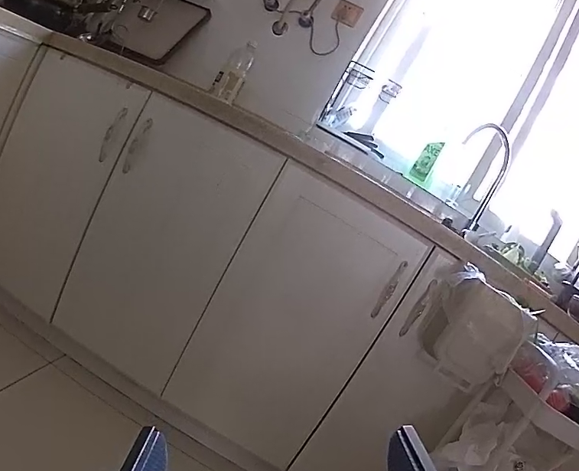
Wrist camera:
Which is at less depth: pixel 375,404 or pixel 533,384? It looks like pixel 533,384 is nearer.
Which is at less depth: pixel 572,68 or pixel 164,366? It looks like pixel 164,366 is nearer.
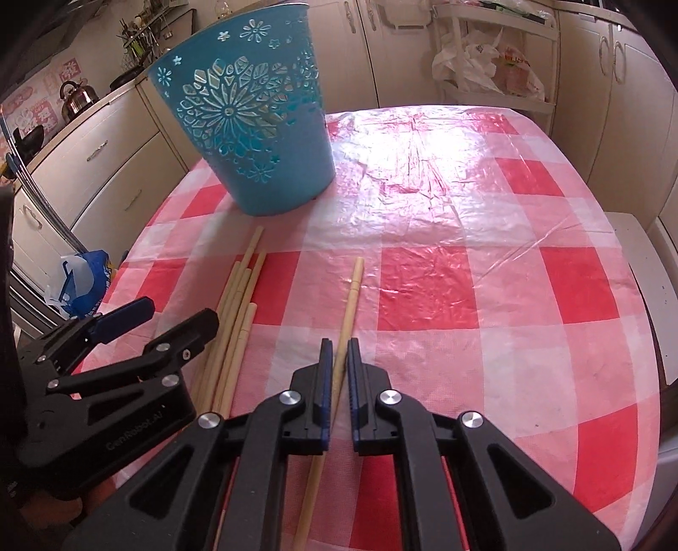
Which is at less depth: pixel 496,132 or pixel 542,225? It looks like pixel 542,225 is nearer.
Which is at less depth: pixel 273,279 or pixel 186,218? It looks like pixel 273,279 is nearer.
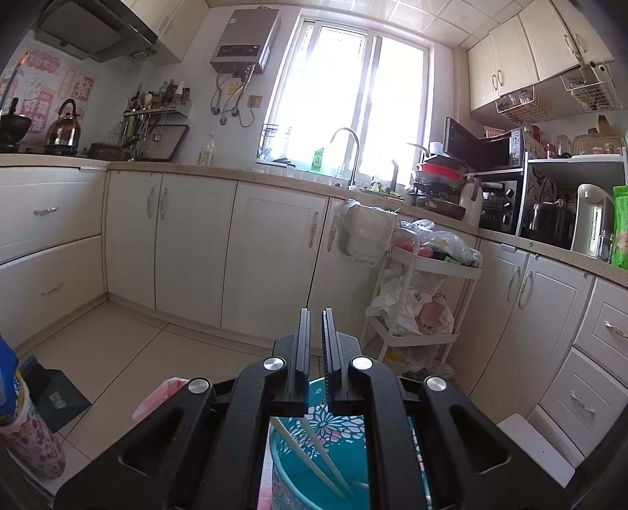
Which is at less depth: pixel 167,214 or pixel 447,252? It looks like pixel 447,252 is nearer.
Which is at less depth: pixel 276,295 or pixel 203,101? It looks like pixel 276,295 is nearer.
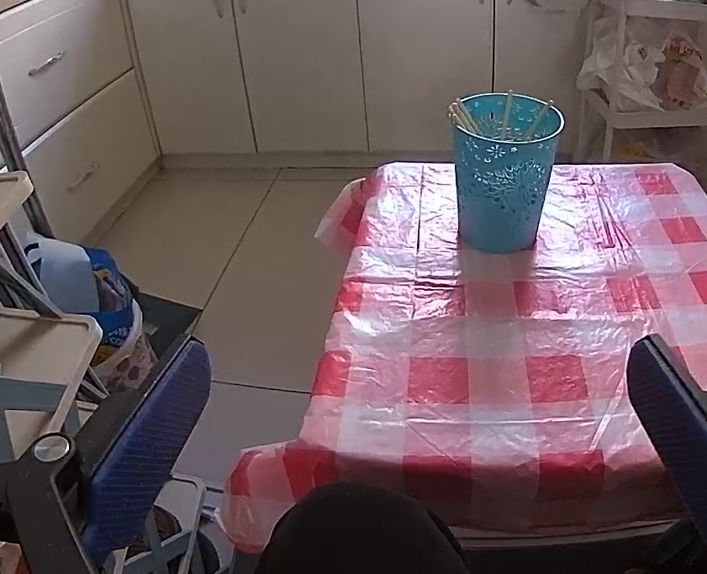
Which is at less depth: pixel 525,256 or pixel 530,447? It looks like pixel 530,447 is nearer.
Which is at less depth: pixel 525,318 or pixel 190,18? It looks like pixel 525,318 is nearer.
